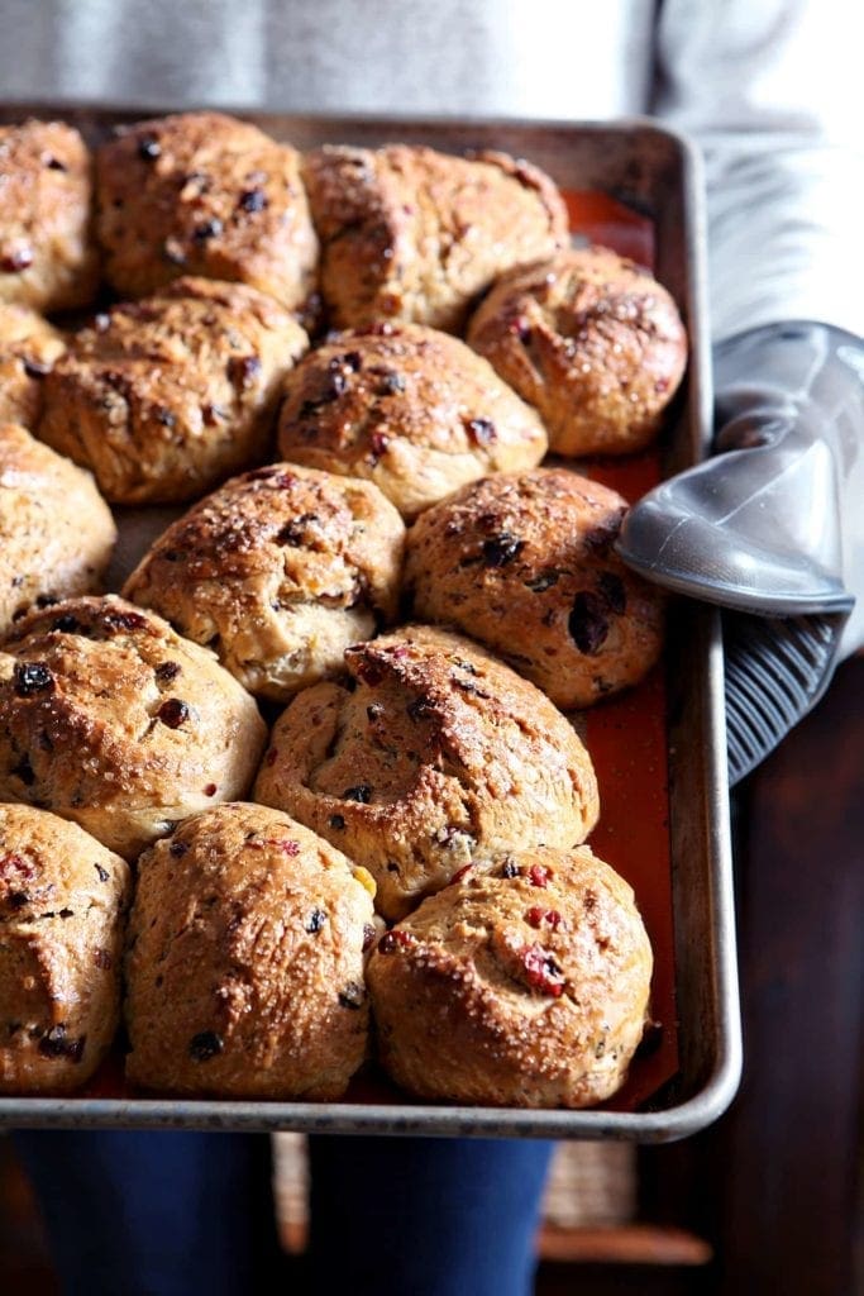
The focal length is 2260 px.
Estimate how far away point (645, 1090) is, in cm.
59.6
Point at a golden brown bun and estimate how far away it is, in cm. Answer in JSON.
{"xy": [429, 763], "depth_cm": 61.5}
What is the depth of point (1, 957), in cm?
58.1
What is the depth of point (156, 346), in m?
0.72
